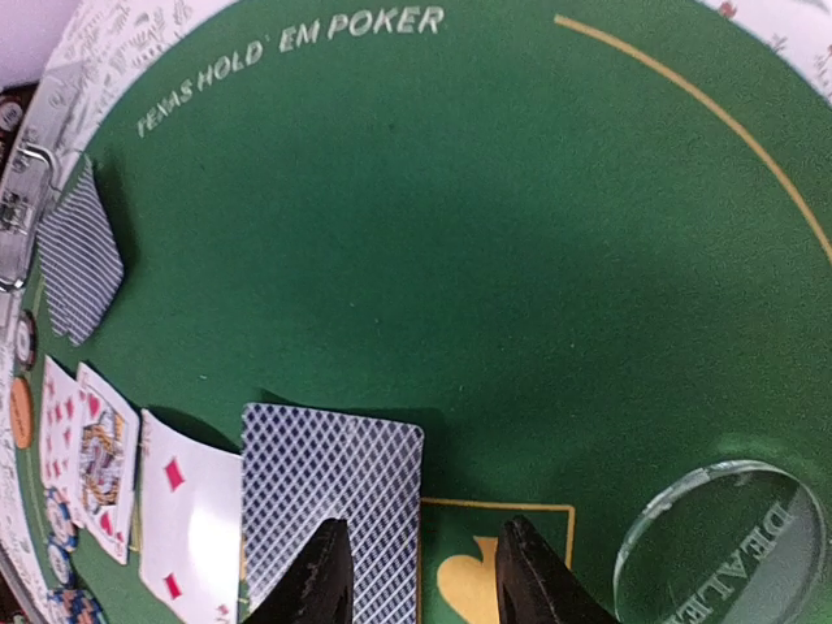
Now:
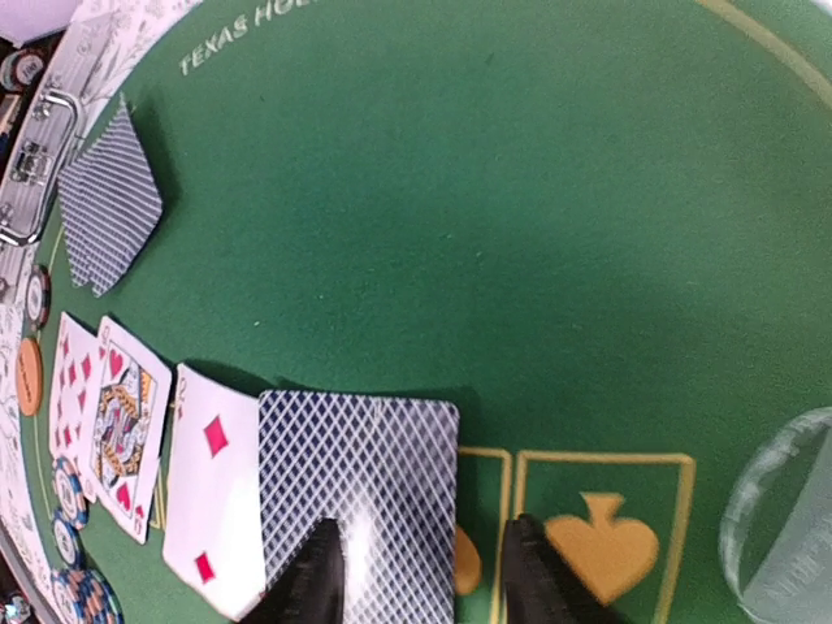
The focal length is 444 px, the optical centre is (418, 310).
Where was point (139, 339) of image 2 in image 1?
[112, 386]
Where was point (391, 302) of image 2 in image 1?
[307, 362]
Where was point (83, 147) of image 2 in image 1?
[59, 199]
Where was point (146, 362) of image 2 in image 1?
[118, 405]
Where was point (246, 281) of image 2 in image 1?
[193, 339]
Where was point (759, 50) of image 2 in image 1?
[666, 91]
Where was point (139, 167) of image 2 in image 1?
[103, 228]
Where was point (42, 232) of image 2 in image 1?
[27, 279]
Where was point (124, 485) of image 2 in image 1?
[105, 513]
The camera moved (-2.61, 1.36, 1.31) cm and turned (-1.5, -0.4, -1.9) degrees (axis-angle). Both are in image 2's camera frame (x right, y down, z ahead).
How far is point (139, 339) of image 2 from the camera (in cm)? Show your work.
In image 1: (112, 386)
Lens distortion: too large to triangulate
Estimated depth ≈ 15.7 cm
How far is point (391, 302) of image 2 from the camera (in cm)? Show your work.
In image 1: (307, 362)
Lens distortion: small
With the camera's turn undone = (307, 362) rotated by (1.5, 0.4, 1.9) degrees = (309, 347)
Parallax in x = 309 - 391 = -82 px
Pixels from centre = 309 - 418 = -109 px
Depth = (focal length * move right - pixels from centre * move ahead) / parallax = (444 * (-2.61) - (-109) * 1.31) / (-82) = (-1158.84 - (-142.79)) / (-82) = -1016.05 / (-82) = 12.4 cm
